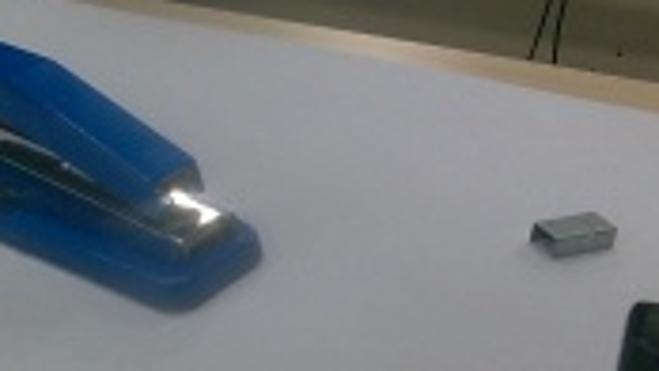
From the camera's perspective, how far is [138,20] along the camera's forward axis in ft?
1.764

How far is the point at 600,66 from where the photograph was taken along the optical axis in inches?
60.87

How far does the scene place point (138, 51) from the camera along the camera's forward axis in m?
0.486

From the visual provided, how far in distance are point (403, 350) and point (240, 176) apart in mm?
124

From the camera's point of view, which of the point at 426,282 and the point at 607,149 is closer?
the point at 426,282

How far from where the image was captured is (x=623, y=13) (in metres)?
1.506

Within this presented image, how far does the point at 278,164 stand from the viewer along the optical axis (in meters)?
0.354

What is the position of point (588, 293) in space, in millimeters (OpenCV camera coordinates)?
(79, 35, 279)

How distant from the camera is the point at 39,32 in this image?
515 millimetres

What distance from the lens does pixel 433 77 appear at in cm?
45.4

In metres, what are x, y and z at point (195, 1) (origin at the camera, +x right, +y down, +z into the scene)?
(-0.281, -0.375, 1.721)

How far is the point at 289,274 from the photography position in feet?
0.913

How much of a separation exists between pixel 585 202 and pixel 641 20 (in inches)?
49.53

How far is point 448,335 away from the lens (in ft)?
0.834

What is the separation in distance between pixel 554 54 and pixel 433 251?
1.319 metres

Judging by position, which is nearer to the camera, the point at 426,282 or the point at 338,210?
the point at 426,282

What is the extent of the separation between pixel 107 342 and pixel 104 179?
0.059 meters

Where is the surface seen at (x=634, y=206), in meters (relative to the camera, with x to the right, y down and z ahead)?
(0.108, 0.009, 0.334)

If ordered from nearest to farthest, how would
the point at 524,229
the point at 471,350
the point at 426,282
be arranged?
the point at 471,350 < the point at 426,282 < the point at 524,229

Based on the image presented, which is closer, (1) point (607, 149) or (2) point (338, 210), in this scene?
(2) point (338, 210)

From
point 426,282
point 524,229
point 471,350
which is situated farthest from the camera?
point 524,229

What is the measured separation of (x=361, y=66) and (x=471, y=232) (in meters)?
0.176

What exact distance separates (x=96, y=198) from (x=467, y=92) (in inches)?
8.62
